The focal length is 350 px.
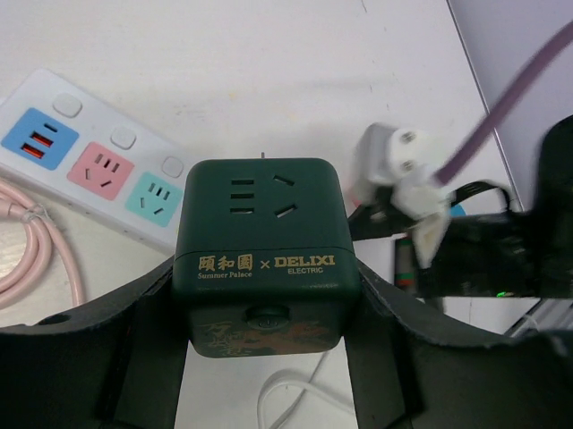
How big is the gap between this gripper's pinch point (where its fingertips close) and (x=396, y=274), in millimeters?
99

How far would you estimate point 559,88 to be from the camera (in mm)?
606

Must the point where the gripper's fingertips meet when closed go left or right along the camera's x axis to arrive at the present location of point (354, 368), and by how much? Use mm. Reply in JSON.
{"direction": "right", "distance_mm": 30}

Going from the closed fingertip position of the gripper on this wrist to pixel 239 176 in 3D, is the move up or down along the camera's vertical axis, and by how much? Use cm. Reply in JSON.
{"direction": "up", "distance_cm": 3.2}

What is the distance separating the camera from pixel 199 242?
10.6 centimetres

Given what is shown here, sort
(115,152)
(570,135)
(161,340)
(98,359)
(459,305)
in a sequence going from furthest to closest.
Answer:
1. (459,305)
2. (115,152)
3. (570,135)
4. (161,340)
5. (98,359)

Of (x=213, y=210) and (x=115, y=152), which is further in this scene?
(x=115, y=152)

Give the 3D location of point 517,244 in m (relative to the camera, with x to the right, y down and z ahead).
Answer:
(0.138, 0.017, 0.207)

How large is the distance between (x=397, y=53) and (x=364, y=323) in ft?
1.743

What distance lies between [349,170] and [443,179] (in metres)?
0.259

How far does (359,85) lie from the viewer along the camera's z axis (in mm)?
467

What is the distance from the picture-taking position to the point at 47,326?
0.067m

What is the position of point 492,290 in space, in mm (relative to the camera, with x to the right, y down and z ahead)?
(131, 46, 219)

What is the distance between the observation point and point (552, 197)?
160mm

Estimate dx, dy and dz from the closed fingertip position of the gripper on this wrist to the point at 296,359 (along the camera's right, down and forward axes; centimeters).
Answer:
(1.7, 12.1, 18.8)

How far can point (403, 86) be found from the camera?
1.703 feet

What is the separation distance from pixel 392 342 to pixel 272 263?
1.56 inches

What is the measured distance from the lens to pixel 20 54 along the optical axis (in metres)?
0.266

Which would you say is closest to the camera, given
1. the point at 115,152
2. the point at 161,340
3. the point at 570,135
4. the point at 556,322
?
the point at 161,340

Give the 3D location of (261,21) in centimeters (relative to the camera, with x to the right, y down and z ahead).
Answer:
(-2.7, -22.4, 40.0)

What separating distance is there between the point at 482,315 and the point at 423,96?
0.343m

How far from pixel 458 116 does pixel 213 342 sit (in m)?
0.602

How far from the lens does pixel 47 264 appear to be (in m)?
0.241

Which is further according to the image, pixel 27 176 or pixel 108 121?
pixel 108 121

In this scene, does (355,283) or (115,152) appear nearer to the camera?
(355,283)

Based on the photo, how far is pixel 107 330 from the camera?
0.072 m

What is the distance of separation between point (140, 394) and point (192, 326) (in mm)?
24
